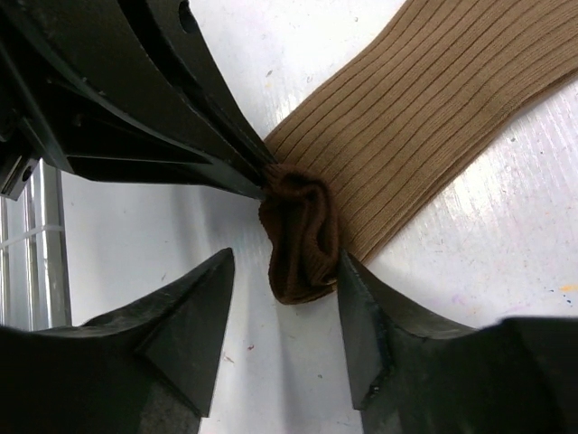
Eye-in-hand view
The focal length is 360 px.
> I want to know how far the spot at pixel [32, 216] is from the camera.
The camera is 24.6 cm from the spot at pixel [32, 216].
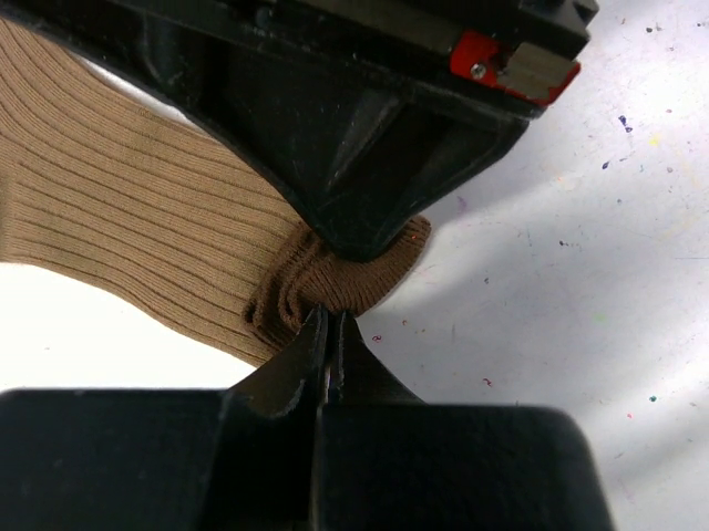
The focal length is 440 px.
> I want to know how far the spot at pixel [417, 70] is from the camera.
The camera is 6.6 cm from the spot at pixel [417, 70].
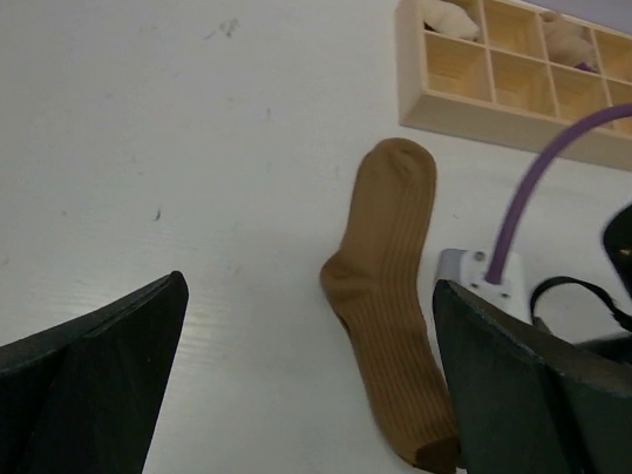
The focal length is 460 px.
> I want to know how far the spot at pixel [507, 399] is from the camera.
The camera is 9.0 cm from the spot at pixel [507, 399].
